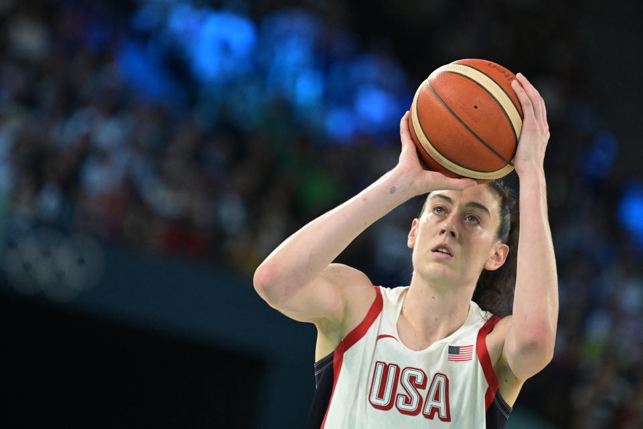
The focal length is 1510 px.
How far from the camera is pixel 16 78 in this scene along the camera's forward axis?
47.4 feet

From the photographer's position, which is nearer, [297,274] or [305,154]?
[297,274]

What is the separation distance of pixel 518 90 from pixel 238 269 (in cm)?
880

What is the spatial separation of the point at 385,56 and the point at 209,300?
1003 centimetres

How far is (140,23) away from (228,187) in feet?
12.7

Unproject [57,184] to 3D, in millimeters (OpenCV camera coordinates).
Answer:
(-2343, -264, 13359)

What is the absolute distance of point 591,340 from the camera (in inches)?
667

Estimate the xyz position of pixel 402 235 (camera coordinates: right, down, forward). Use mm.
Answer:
(975, 253, 18062)

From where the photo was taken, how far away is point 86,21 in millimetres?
17172

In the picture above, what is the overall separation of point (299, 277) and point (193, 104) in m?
12.7

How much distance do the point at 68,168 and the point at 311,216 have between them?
4112 millimetres

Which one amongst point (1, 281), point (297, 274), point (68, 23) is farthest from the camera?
point (68, 23)

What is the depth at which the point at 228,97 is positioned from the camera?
18422 millimetres

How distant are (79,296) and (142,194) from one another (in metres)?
1.43

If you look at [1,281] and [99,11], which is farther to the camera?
[99,11]

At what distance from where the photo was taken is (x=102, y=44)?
17.0 metres

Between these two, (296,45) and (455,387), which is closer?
(455,387)

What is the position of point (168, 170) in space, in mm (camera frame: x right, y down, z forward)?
(-1531, -439, 15070)

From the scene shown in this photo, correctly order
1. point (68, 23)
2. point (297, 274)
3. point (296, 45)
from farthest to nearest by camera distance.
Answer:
point (296, 45) > point (68, 23) > point (297, 274)

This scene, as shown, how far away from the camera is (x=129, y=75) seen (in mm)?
17594

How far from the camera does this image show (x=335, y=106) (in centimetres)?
2095

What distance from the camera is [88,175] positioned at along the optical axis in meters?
14.1

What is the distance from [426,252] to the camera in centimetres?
659
